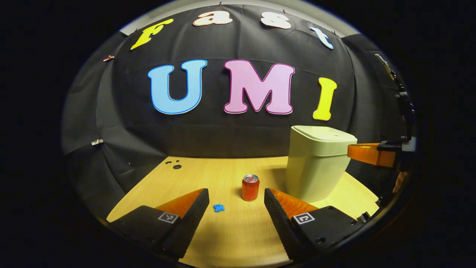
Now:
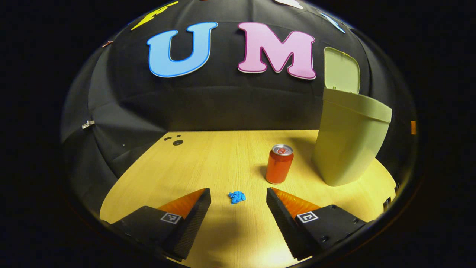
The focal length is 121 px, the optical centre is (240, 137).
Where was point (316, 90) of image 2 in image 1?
[292, 122]
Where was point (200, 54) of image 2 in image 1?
[193, 95]
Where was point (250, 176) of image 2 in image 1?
[230, 195]
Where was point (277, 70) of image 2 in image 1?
[257, 109]
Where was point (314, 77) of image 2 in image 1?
[290, 112]
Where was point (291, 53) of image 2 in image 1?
[270, 91]
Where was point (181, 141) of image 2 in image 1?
[180, 166]
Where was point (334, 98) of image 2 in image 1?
[295, 137]
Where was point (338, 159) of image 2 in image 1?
[297, 184]
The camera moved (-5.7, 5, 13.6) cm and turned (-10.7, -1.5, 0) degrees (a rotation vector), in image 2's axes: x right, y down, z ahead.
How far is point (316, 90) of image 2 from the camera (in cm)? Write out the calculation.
Match in image 1: (292, 122)
Lens distortion: too large to triangulate
Depth by eye ~ 46.5 cm
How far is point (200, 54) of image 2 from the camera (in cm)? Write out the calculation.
Match in image 1: (193, 95)
Lens distortion: too large to triangulate
Depth by eye ~ 35.8 cm
